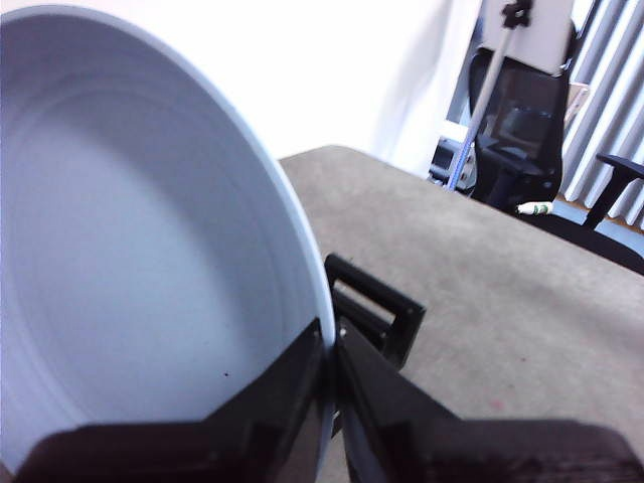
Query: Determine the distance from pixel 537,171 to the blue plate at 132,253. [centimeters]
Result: The distance is about 128.6 cm.
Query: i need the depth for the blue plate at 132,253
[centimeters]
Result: Estimated at 16.5 cm.
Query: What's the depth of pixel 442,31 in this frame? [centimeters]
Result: 120.1 cm.
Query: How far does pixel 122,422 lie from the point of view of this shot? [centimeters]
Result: It's roughly 17.5 cm from the lens.
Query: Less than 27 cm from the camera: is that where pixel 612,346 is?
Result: no
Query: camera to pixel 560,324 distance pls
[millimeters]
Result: Somewhere near 599 mm.
